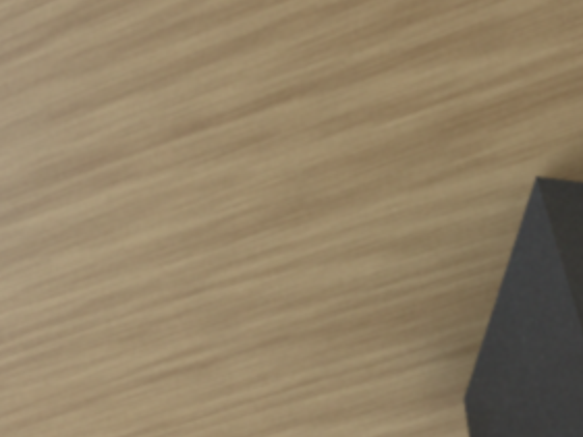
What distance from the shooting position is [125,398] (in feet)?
0.462

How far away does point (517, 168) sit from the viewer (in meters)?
0.114

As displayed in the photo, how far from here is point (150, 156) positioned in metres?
0.115

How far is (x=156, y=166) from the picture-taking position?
0.381 ft

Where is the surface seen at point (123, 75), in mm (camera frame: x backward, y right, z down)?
(-109, -19, -16)

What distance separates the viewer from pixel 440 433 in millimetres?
144

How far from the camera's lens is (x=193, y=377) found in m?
0.138

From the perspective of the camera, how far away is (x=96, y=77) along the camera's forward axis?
4.29 inches

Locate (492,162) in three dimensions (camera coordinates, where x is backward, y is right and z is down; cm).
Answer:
(-11.4, 2.4, -0.7)

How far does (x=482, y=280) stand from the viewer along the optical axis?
12.5 centimetres

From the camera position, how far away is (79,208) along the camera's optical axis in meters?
0.120
